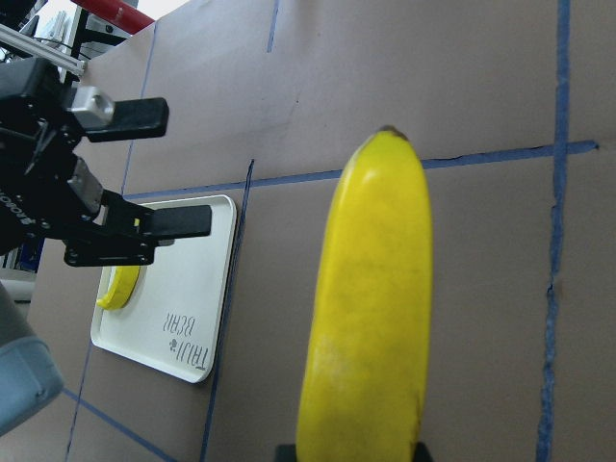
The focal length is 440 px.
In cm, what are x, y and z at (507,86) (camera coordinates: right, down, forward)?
(18.3, -13.2, 40.9)

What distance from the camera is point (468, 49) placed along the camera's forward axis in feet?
1.457

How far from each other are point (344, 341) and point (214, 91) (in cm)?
70.4

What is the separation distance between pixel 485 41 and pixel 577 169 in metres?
0.162

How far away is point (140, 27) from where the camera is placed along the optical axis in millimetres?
1152

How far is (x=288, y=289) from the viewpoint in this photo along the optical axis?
1.775 ft

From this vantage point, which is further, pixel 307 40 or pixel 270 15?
pixel 270 15

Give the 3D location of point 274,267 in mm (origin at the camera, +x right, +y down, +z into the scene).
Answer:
(-44, 48, 566)

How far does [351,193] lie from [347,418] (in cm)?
6.1

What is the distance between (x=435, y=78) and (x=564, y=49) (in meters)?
0.120

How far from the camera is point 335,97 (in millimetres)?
556

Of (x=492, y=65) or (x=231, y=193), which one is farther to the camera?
(x=231, y=193)

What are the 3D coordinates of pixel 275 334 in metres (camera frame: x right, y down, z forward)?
(-0.041, 0.128, 0.540)

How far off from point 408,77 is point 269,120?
221mm

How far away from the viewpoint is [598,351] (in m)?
0.322

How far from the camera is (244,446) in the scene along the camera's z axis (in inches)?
21.06

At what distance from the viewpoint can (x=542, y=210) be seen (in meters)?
0.367

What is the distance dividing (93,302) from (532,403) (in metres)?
0.813

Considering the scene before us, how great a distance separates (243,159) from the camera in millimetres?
657

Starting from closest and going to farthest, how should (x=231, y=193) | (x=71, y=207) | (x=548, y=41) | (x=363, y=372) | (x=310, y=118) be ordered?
(x=363, y=372) → (x=71, y=207) → (x=548, y=41) → (x=310, y=118) → (x=231, y=193)

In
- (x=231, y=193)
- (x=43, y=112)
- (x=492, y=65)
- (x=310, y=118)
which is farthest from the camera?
(x=231, y=193)

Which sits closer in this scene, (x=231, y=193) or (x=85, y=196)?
(x=85, y=196)

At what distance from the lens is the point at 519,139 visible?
0.392m
